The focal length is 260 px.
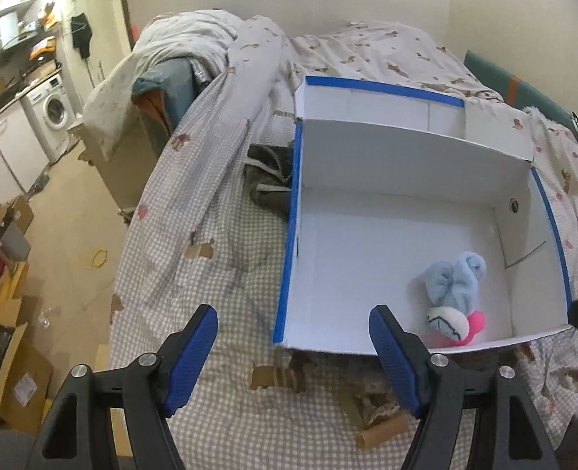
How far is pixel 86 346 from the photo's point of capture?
2.253 feet

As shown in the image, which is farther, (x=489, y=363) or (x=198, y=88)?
(x=198, y=88)

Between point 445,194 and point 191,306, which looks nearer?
point 191,306

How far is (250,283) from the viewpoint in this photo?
1.067ft

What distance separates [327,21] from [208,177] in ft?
4.794

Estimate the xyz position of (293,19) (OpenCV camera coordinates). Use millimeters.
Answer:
(20, -1288, 1134)

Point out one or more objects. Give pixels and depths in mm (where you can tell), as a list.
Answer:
- washing machine [52,111]
- pink soft ball [478,324]: 227 mm
- rumpled duvet [338,51]: 933 mm
- white soft ball [448,322]: 218 mm
- dark grey-green garment [267,176]: 407 mm

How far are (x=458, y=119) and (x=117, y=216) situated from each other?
4.625ft

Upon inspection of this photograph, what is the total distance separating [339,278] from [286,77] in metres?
0.772

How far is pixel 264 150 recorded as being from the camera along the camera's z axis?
421mm

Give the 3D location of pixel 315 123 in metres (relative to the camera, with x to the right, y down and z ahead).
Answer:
(0.028, -0.121, 0.259)

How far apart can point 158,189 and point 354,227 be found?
0.306 metres

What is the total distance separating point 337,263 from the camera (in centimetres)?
31.3

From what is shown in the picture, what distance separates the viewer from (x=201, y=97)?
485 mm

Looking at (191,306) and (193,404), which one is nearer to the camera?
(193,404)

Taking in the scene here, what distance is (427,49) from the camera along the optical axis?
90.8 cm

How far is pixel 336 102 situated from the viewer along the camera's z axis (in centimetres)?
43.8

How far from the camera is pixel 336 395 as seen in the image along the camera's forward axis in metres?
0.226
